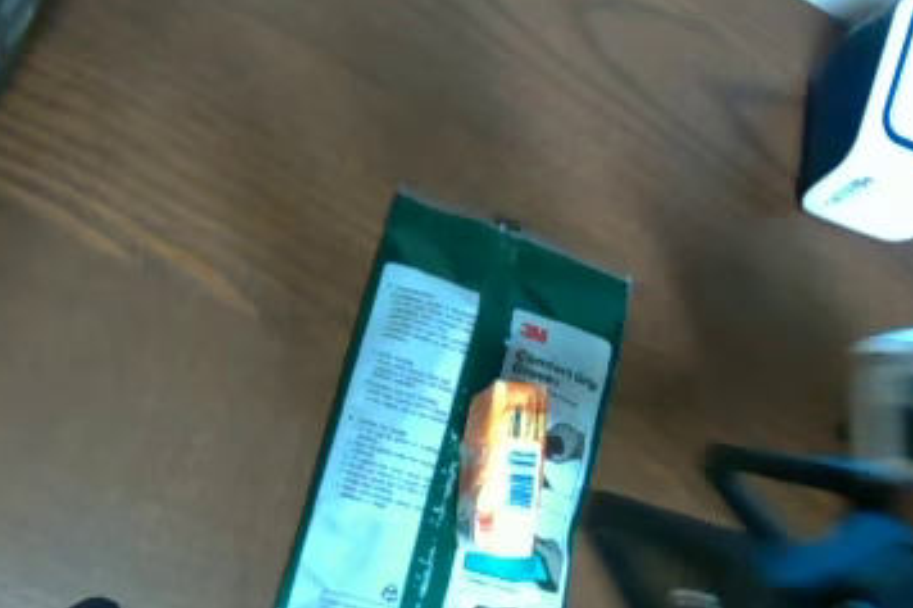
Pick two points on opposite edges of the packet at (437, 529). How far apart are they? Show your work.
True size ≈ 13.0 cm
Endpoints: (308, 502), (569, 558)
Apparent size = √((569 - 308)² + (558 - 502)²) = 267 px
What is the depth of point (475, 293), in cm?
42.9
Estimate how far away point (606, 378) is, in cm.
44.8
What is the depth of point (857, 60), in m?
0.49
